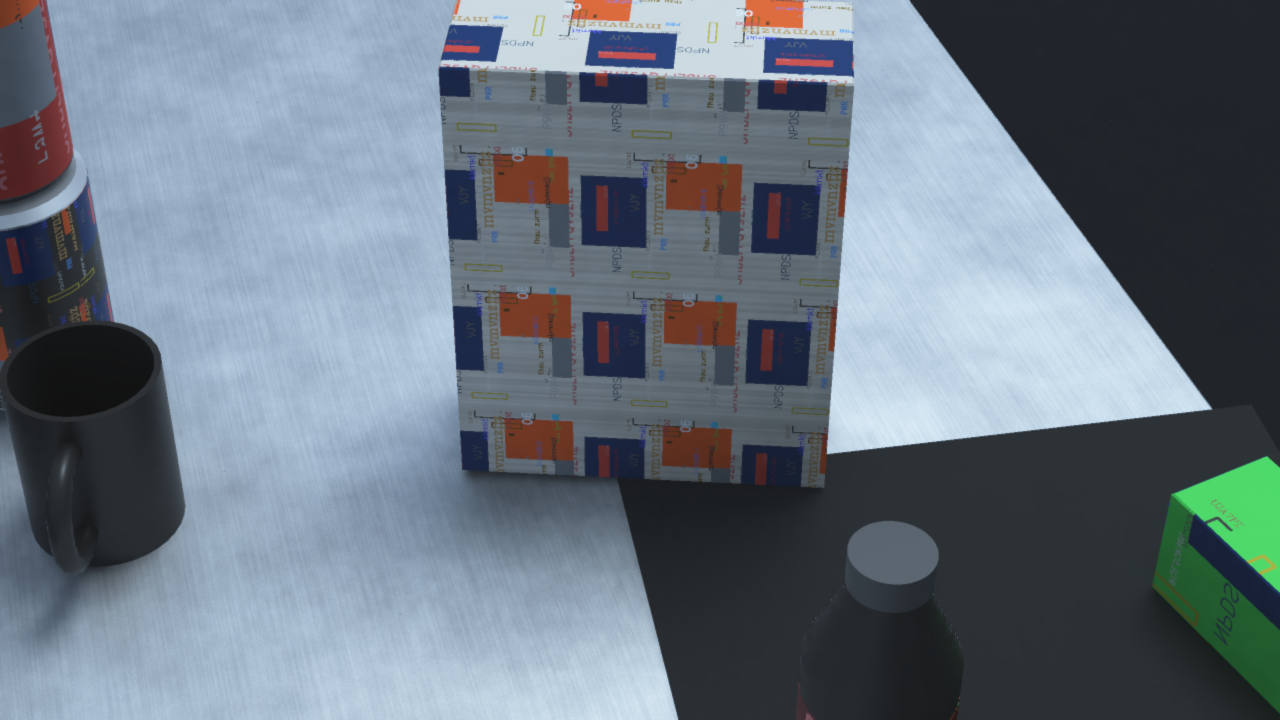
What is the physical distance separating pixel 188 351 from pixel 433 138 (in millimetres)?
209

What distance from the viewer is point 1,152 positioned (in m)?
0.968

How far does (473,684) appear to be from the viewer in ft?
3.022

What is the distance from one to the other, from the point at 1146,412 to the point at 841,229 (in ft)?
0.708

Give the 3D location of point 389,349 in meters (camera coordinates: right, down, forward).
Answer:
(-0.119, -0.005, 1.087)

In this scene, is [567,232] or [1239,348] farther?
[1239,348]

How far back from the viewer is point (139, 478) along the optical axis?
0.953m

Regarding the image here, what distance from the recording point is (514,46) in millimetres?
898

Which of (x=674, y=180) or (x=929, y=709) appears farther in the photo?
(x=674, y=180)

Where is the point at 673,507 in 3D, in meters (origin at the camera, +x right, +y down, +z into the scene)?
(0.015, 0.064, 1.001)

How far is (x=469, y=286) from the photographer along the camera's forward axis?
953 mm

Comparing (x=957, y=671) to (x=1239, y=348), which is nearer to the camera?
(x=957, y=671)

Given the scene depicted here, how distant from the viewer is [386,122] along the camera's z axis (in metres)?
1.238

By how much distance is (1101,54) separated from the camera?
115.19 inches

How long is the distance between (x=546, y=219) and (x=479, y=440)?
0.125m

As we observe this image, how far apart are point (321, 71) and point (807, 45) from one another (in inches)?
17.78

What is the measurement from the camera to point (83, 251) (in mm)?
1016
